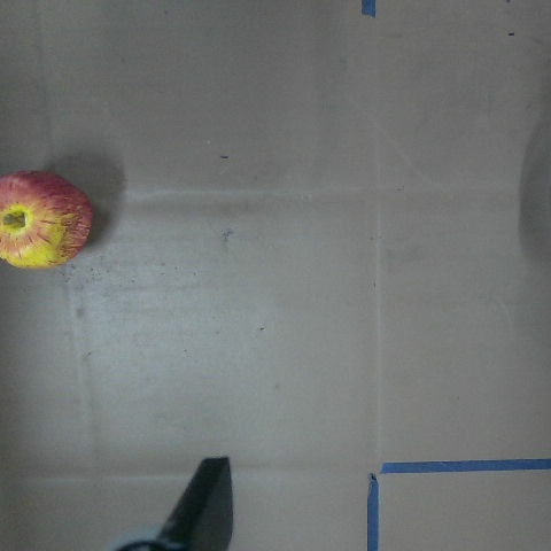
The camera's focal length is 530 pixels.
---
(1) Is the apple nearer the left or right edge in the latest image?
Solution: left
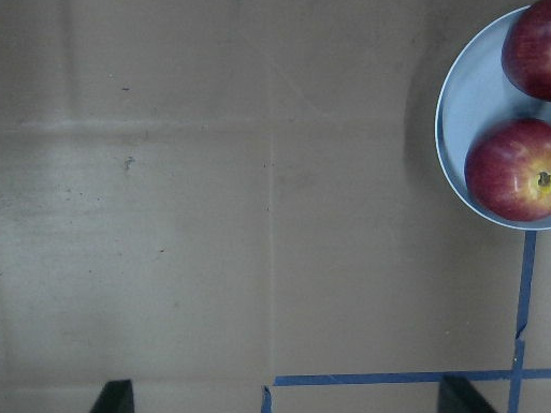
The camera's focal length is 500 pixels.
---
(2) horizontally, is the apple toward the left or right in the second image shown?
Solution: right
